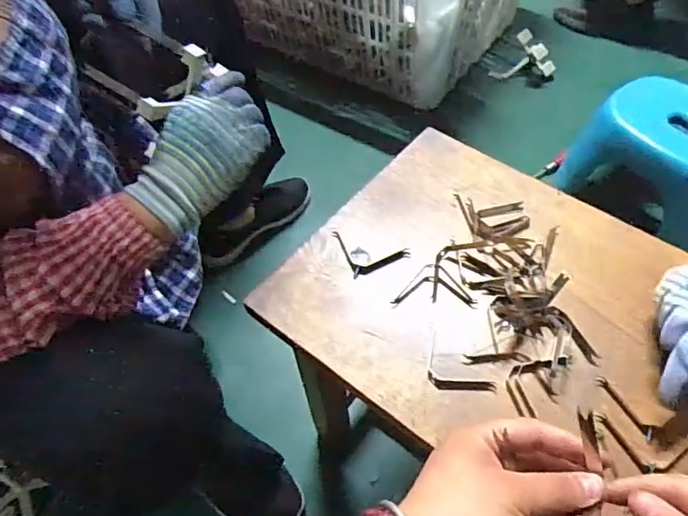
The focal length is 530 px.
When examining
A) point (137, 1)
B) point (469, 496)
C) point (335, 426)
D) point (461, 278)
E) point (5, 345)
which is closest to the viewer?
point (469, 496)

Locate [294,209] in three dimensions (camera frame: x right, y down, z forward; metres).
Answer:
(-0.095, -0.094, 1.049)

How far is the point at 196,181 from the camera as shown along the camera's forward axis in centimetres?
45.5

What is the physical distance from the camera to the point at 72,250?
428mm

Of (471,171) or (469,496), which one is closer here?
(469,496)

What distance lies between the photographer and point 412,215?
20.78 inches

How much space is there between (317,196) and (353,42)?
335 mm

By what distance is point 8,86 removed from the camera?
428 millimetres

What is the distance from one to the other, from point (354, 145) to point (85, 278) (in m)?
0.883

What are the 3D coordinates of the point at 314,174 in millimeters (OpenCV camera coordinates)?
(-64, -185, 1183)

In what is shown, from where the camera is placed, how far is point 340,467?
2.580 ft

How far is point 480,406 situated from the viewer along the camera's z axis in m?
0.427

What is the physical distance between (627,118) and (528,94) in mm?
327

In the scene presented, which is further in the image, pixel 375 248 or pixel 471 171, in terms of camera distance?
pixel 471 171

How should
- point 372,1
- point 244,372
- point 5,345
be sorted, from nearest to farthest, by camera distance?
point 5,345, point 244,372, point 372,1

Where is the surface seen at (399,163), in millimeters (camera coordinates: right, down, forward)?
(60, -101, 571)

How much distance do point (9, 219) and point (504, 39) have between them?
1183mm

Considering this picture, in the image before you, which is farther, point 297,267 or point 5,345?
point 297,267

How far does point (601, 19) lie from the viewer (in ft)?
4.275

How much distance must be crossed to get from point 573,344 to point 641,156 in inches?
24.02

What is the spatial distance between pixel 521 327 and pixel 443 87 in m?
0.832

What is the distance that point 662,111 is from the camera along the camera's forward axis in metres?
0.920

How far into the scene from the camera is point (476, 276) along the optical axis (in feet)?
1.604
